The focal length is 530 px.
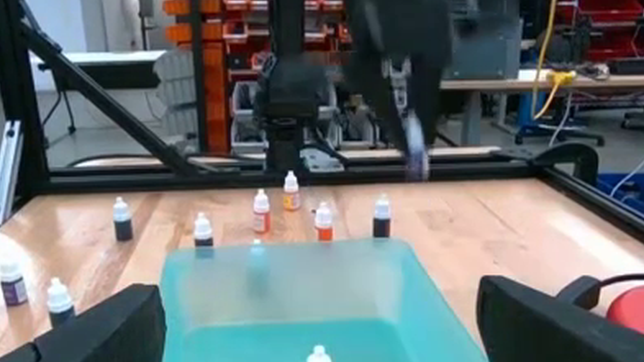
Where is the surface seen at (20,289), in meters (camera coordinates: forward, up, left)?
(0.442, -0.096, 0.268)

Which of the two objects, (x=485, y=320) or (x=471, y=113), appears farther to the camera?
(x=471, y=113)

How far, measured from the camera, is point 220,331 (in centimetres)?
40.8

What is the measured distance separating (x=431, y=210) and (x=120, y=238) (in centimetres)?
36.7

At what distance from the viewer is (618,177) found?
268.5 centimetres

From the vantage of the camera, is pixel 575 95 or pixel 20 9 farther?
pixel 575 95

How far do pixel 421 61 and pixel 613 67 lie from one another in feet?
7.761

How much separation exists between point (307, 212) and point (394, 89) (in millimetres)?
291

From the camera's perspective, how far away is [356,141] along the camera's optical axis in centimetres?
234.7

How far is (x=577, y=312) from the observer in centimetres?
8.8

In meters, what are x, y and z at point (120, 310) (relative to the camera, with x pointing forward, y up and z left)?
(0.083, -0.021, 0.033)

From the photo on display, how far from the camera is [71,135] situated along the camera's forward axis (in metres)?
3.403

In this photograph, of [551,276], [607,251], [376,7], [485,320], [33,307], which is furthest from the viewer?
[607,251]

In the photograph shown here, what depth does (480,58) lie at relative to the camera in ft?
7.154

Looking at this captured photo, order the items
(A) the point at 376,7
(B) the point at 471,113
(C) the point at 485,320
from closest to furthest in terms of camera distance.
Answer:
(C) the point at 485,320 < (A) the point at 376,7 < (B) the point at 471,113

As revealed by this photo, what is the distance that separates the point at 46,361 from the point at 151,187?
2.272 ft

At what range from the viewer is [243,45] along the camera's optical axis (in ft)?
7.844

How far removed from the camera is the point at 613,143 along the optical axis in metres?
3.608

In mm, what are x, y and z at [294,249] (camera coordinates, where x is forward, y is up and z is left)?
(400, -52, 22)

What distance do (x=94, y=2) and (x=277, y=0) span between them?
418.1 cm

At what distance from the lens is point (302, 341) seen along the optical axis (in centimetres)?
39.9

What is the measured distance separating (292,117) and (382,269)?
364mm

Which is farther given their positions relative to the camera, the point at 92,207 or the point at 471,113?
the point at 471,113
